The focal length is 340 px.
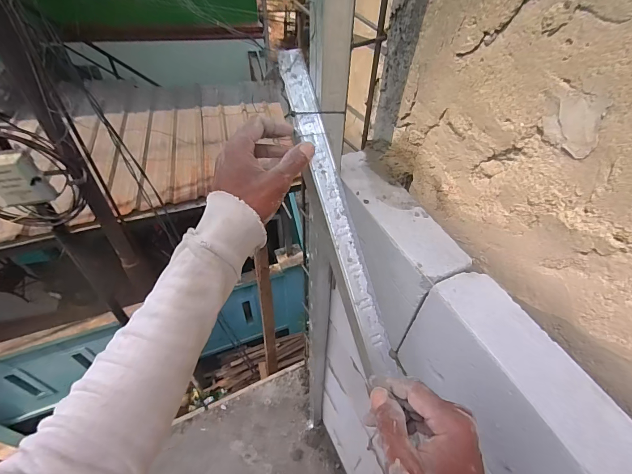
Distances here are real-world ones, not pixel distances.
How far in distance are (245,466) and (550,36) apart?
1552 millimetres

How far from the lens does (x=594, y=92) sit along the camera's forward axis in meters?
0.277

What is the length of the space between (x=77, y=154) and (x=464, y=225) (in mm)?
2487

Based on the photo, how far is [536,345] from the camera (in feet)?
1.066

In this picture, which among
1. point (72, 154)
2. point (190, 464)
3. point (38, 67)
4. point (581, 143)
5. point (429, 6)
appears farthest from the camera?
point (72, 154)

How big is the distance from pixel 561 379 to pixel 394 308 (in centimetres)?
20.3

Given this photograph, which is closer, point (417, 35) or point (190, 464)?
point (417, 35)

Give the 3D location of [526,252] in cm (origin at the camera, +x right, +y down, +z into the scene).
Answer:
(25.4, 1.9, 39.2)

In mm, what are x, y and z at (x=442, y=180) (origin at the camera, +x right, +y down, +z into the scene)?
(185, -81, 482)

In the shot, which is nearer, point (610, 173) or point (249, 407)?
point (610, 173)

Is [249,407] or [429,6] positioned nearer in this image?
[429,6]

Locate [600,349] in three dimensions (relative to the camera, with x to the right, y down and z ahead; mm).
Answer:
(300, 119, 338)

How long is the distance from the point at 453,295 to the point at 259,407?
52.73 inches

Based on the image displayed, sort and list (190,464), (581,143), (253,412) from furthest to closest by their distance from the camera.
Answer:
(253,412), (190,464), (581,143)

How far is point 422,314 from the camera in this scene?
417mm

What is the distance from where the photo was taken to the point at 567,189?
1.063ft

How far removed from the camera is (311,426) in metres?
1.403

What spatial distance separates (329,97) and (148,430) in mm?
388

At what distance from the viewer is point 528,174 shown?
1.169 feet

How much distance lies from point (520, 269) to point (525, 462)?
0.208 metres

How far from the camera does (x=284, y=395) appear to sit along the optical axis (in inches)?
58.56

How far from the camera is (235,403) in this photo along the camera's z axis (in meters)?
1.478

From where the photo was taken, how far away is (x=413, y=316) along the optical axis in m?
0.436
